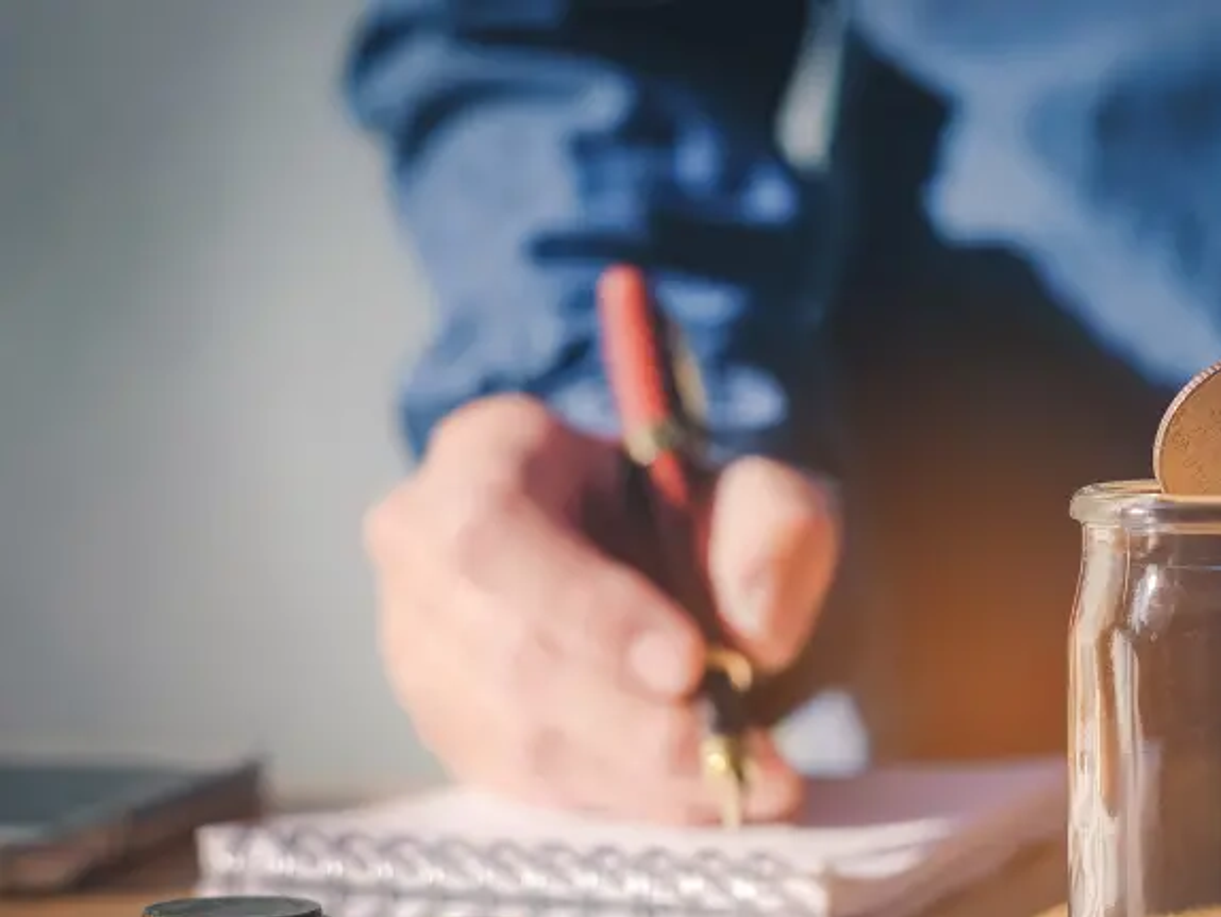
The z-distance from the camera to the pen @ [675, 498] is twenty-six inches.
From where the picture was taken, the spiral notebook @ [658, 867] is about twenty-one inches away.
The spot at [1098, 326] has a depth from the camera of thirty-three inches.
